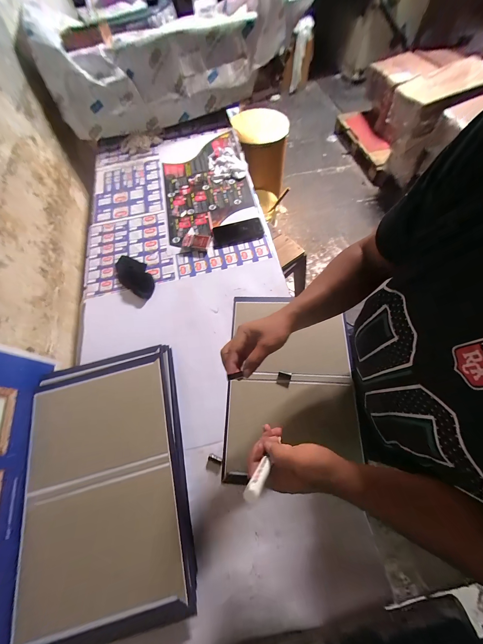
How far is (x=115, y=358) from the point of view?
0.53 metres

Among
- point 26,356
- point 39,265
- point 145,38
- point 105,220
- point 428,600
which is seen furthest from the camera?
point 145,38

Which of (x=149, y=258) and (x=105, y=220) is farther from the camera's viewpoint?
(x=105, y=220)

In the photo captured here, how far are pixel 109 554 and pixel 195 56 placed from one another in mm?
1523

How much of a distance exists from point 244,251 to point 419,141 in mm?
1595

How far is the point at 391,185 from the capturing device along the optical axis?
1.67 m

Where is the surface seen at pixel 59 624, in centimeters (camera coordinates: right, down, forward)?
(-29.2, 48.5, 35.4)

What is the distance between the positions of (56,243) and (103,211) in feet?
0.64

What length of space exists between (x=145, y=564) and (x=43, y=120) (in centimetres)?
137.1

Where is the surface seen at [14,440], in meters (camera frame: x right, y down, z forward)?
(-0.461, 0.240, 0.447)

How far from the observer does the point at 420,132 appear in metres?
1.36

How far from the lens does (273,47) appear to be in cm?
82.1

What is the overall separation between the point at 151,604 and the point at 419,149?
7.507 ft

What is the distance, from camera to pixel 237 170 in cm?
82.0

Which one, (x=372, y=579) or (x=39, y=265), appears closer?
(x=372, y=579)

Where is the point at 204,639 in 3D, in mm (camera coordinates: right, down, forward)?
(-61, 519, 360)

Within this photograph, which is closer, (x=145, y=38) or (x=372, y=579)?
(x=372, y=579)

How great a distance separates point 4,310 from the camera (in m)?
0.50

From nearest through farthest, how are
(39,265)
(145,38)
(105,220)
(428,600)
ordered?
(428,600)
(39,265)
(105,220)
(145,38)

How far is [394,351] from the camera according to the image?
29.8 centimetres

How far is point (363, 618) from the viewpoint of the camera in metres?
0.35

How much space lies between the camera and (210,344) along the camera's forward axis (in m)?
0.60

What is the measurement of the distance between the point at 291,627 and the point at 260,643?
54 mm
